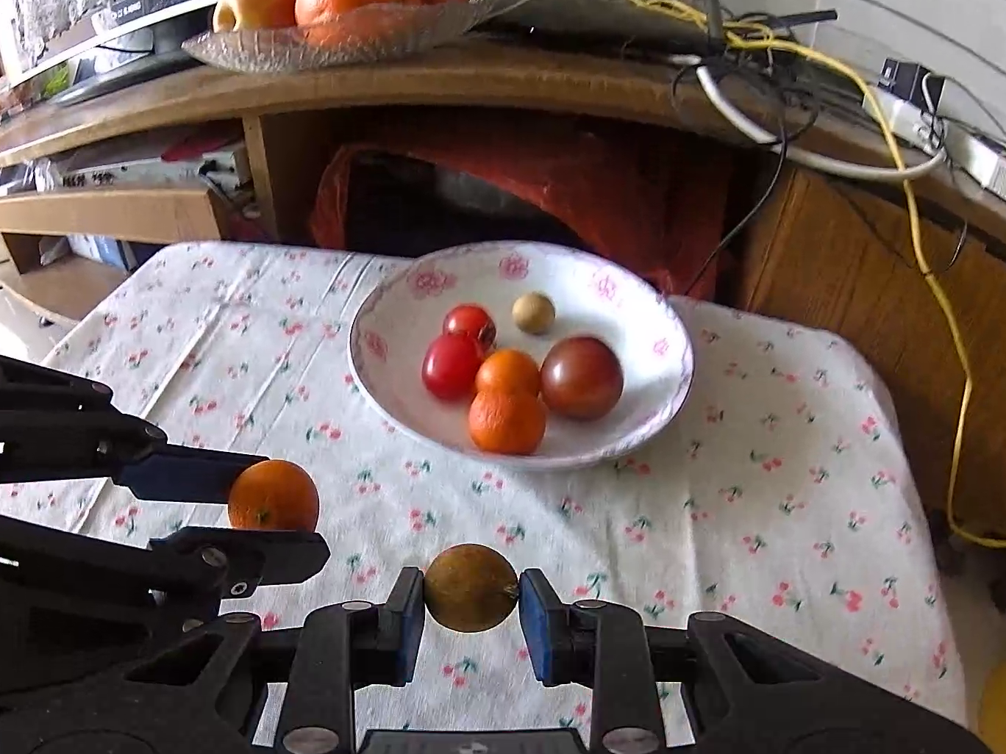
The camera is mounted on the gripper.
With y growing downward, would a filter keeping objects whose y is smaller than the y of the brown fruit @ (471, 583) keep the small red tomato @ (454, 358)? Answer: yes
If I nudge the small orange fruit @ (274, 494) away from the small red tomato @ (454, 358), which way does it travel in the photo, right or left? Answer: left
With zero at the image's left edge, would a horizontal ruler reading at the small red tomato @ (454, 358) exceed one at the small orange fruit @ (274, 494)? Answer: yes
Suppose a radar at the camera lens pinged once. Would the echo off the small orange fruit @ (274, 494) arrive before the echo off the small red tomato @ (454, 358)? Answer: yes
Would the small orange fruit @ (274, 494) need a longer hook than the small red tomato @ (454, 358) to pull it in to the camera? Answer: no
